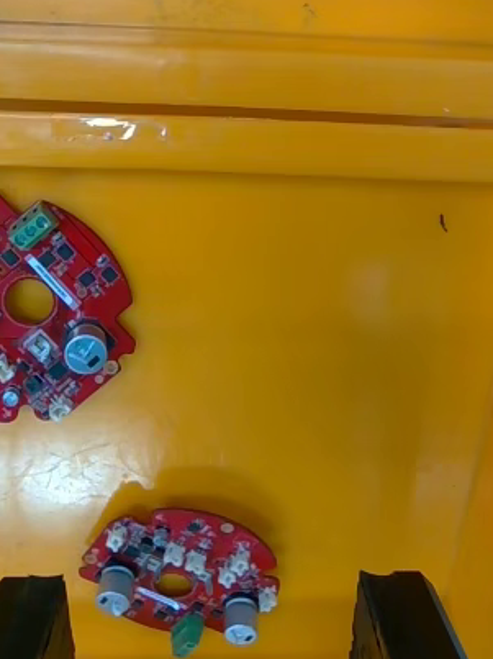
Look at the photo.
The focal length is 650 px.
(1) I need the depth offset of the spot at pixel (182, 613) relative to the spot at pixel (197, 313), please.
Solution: About 6.3 centimetres.
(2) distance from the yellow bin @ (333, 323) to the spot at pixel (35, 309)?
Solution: 12.2 centimetres
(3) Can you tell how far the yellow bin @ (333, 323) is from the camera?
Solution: 27.1 centimetres from the camera.
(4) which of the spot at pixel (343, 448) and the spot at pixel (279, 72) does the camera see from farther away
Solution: That's the spot at pixel (343, 448).
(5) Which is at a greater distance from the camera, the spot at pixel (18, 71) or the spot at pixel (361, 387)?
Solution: I'd go with the spot at pixel (361, 387).
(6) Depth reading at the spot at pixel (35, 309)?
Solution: Roughly 25.5 centimetres.
